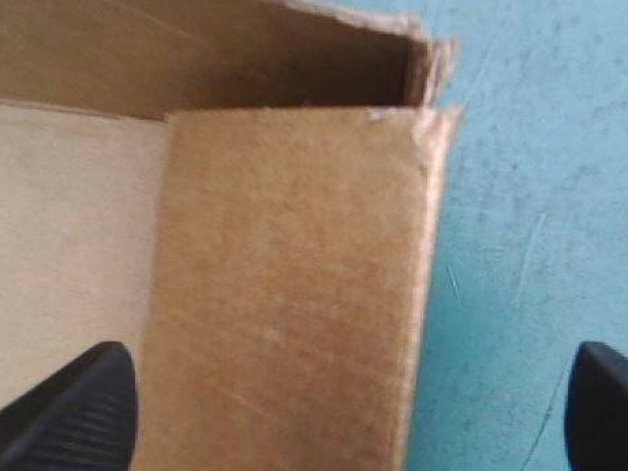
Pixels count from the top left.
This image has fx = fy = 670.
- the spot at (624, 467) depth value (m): 0.100
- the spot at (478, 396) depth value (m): 0.227
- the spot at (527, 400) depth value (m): 0.225
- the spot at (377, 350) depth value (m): 0.122
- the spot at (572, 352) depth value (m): 0.223
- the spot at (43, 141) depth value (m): 0.236
